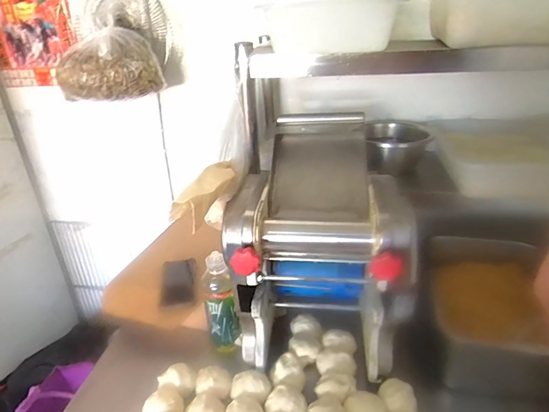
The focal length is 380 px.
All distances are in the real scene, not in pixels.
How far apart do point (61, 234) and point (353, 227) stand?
3.813ft

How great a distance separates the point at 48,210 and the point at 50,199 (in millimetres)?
44

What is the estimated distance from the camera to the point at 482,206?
0.86 metres

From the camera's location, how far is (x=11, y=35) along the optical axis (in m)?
1.06

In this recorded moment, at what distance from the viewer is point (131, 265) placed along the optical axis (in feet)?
3.06

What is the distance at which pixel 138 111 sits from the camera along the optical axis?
112.0 cm

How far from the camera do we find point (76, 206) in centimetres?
132.1

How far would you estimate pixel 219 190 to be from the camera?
0.64 m

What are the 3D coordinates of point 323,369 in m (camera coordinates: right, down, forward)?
(0.097, 0.324, 0.751)

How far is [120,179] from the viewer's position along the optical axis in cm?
125.8

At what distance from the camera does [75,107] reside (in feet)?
3.77

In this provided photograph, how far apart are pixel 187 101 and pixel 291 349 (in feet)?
2.54

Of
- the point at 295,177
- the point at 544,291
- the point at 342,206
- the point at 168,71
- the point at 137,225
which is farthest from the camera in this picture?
the point at 137,225

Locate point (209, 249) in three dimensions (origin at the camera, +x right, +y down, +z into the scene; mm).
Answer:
(-166, 110, 964)

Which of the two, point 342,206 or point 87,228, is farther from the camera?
point 87,228

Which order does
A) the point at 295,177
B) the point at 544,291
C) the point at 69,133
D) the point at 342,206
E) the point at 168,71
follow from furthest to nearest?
1. the point at 69,133
2. the point at 168,71
3. the point at 295,177
4. the point at 342,206
5. the point at 544,291

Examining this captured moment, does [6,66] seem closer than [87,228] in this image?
Yes

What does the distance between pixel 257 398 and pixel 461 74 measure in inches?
29.02

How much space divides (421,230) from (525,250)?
0.23m

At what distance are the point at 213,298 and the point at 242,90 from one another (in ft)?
1.37

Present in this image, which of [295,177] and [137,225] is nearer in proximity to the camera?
[295,177]

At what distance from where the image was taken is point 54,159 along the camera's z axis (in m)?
1.24

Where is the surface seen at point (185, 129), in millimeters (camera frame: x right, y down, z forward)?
(-275, -236, 1171)
